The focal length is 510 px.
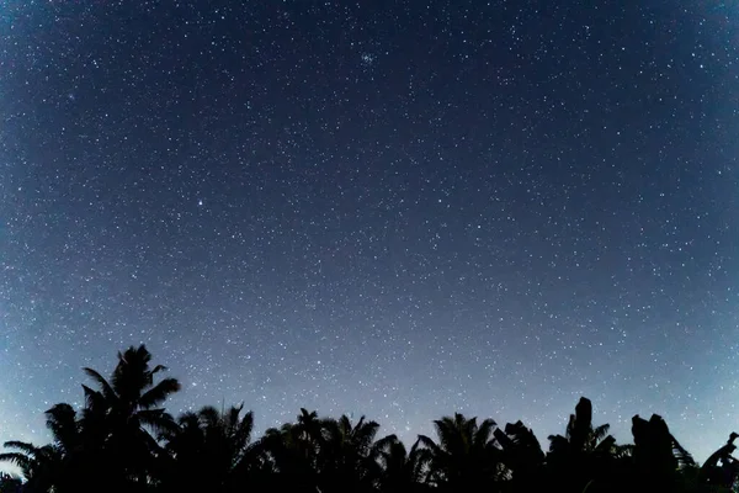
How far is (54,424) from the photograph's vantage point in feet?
79.9

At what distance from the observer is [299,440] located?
85.6ft

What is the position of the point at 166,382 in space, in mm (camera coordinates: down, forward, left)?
(6322, 23750, 9412)

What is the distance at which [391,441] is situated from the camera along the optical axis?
26.8 meters

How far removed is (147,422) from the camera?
2328 cm

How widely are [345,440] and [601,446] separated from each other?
1212 cm

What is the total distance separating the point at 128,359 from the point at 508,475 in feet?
66.1

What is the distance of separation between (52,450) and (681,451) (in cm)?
3024

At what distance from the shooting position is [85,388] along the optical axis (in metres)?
22.6

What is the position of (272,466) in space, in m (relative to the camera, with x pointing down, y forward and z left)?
(10.40, 24.19, 4.57)

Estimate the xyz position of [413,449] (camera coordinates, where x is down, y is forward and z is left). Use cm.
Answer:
(1085, 2739, -234)

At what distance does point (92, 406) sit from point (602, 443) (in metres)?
22.1

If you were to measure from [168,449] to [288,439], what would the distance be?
5626mm

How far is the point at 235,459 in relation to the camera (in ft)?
76.4

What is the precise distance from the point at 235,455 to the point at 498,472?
13.3 meters

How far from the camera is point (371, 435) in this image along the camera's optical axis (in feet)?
86.9

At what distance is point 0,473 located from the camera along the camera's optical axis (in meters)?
29.2

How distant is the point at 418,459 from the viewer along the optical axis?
27.4 meters
